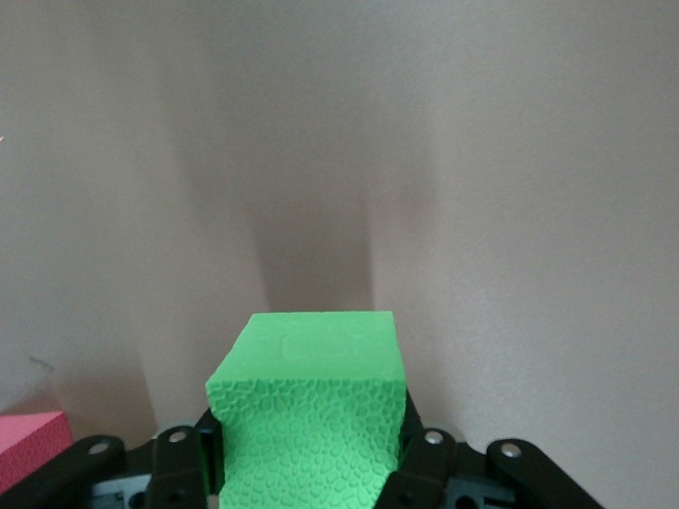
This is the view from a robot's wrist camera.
**Along the optical axis, what's the offset from the point at [318, 352] to the point at [651, 168]? Use a full sentence.**
Relative to the point at [318, 352], the point at [651, 168] is further back by 2.9 inches.

**Along the optical axis, what's the offset from the green cube at [313, 418] to the point at [242, 73]? Use a full sentence.**
Relative to the green cube at [313, 418], the point at [242, 73] is further back by 4.4 inches.

**Along the optical axis, what's the offset from the point at [333, 352] to the point at [325, 194]? Use a full sentence.**
Relative to the point at [333, 352], the point at [325, 194] is further back by 4.0 inches.

**What's the length of the vector from the green cube at [313, 418] to the point at [318, 352]? Use a full sentence.**
Taking depth into account, the green cube at [313, 418] and the point at [318, 352] are 0.9 inches apart.

**Estimate how far from the lens the point at [183, 176] is. Use a full sentence.**
From the lens, the point at [183, 176] is about 9.7 inches away.

**At what distance from the camera does the point at [105, 139] appear? Use a full sentence.**
The estimated depth of the point at [105, 139] from the camera is 9.9 inches.

